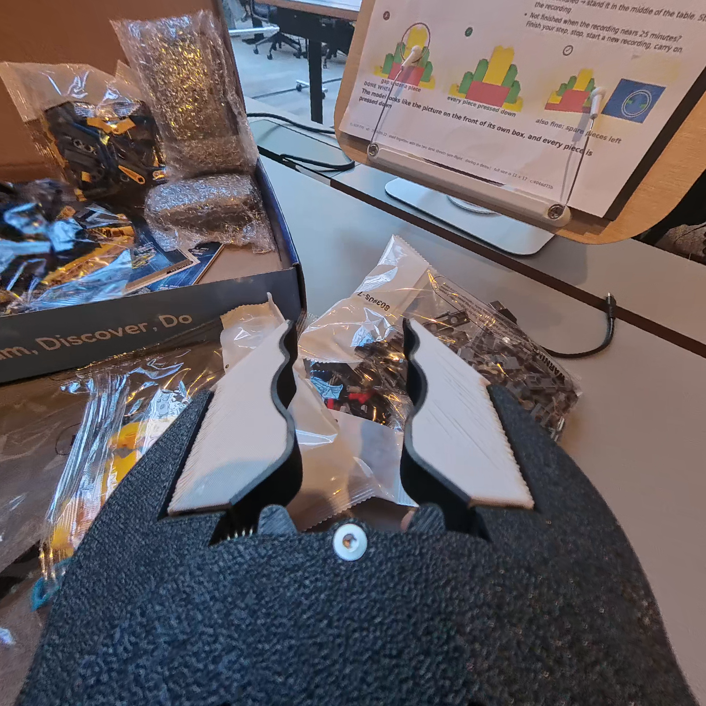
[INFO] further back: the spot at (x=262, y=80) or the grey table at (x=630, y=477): The spot at (x=262, y=80)
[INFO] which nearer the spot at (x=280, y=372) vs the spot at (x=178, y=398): The spot at (x=280, y=372)
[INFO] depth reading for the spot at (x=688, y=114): 8.8in
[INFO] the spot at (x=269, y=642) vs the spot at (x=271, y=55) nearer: The spot at (x=269, y=642)
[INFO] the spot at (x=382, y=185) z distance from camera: 17.1in
